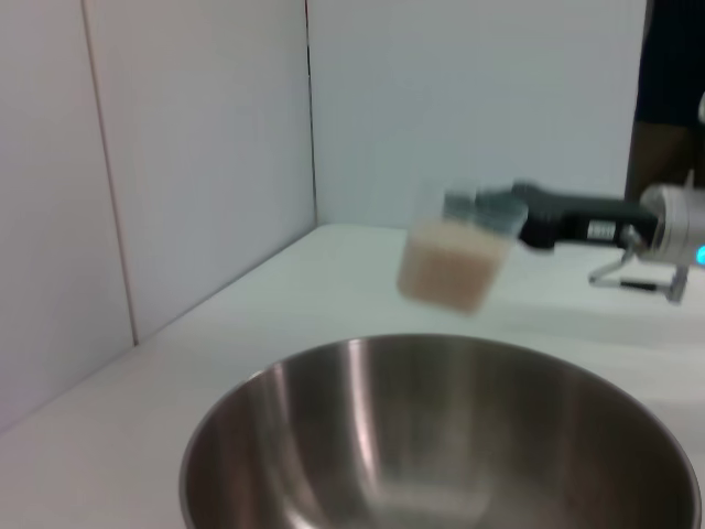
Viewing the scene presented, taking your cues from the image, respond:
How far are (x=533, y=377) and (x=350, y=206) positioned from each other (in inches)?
22.40

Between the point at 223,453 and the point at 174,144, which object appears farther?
the point at 174,144

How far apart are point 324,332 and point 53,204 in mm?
252

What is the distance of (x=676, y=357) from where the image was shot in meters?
0.552

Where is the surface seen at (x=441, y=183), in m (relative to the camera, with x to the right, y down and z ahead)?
(0.124, -0.108, 0.867)

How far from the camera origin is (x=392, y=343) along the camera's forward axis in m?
0.413

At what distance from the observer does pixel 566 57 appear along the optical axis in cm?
76.2

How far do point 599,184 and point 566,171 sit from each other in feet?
0.133

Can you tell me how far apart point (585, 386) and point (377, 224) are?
57.9 centimetres

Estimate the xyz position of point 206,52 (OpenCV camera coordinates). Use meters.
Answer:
(-0.134, -0.208, 0.654)

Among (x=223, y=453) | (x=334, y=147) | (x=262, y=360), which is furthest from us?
(x=334, y=147)

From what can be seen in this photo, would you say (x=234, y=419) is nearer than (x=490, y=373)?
Yes

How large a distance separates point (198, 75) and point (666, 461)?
521mm

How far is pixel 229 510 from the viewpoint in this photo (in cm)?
32.6

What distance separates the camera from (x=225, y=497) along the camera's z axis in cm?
32.6

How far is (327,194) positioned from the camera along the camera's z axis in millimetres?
931

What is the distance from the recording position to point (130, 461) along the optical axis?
0.447m

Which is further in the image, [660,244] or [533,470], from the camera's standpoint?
[660,244]

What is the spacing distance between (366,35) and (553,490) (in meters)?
0.624

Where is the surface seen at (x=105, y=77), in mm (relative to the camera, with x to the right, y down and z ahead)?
(-188, -149, 531)

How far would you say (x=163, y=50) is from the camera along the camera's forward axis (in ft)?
1.950

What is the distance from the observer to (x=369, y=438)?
0.409 metres

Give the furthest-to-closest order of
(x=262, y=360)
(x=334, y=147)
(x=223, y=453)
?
(x=334, y=147) → (x=262, y=360) → (x=223, y=453)
